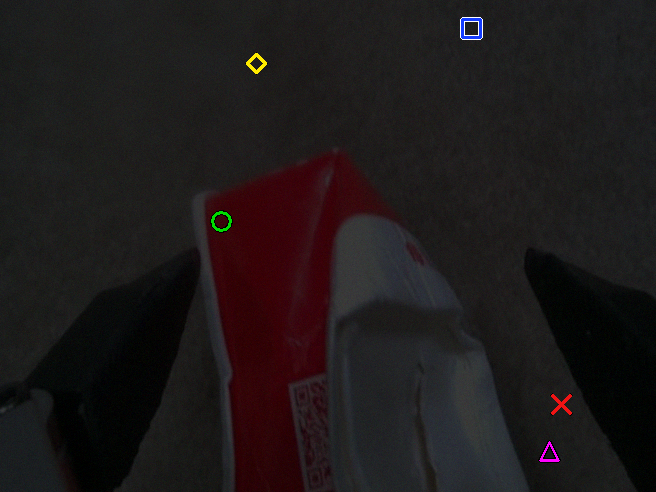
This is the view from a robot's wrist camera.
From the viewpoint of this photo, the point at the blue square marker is 0.185 m away.
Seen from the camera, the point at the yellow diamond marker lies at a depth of 0.186 m.
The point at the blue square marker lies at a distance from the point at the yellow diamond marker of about 0.107 m.
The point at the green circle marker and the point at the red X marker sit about 0.143 m from each other.
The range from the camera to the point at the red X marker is 0.148 m.
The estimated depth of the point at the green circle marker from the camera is 0.133 m.
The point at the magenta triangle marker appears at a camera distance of 0.145 m.
